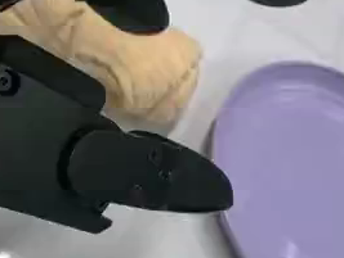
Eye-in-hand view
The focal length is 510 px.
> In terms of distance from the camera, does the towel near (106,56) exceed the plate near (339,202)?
No.
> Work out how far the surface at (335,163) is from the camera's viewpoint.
36.3 cm.
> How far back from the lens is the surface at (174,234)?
30.1 cm.
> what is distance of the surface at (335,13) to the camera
46.2 cm.
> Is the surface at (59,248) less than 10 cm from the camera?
No.
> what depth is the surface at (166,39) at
30.6 cm.
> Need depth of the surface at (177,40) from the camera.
30.9 cm.
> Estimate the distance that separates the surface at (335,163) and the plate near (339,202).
2.9 cm.
